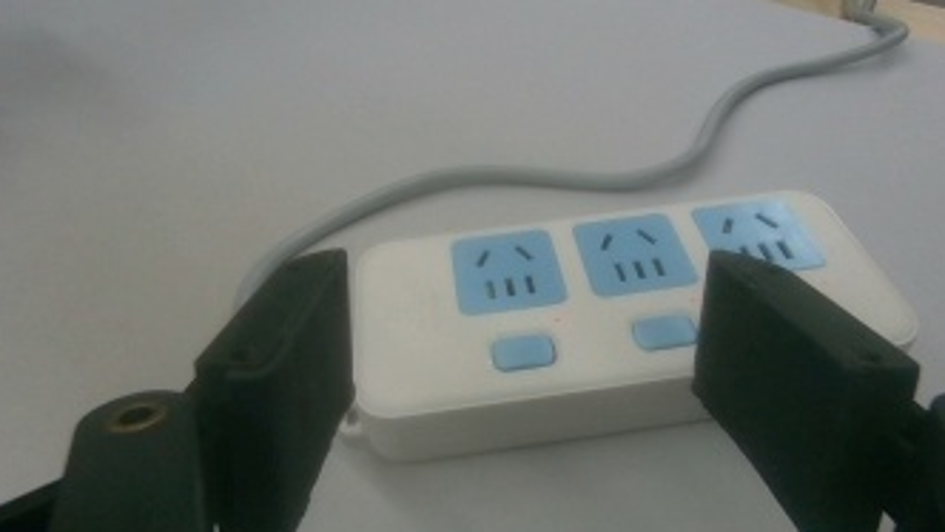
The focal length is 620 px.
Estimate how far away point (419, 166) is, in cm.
29.2
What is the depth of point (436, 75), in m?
0.349
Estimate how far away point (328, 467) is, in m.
0.190
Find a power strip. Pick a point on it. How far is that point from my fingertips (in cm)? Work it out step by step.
Where the fingertips would meet: at (519, 297), depth ≈ 11.2 cm
Power strip: at (528, 322), depth ≈ 18.7 cm
Forward = object depth - fingertip depth = 18.7 - 11.2 = 7.5 cm
Right of the fingertips ≈ 0.8 cm
Down from the fingertips ≈ 1.3 cm
Total distance = sqrt(forward^2 + right^2 + down^2) = sqrt(7.5^2 + 0.8^2 + 1.3^2) = 7.7 cm
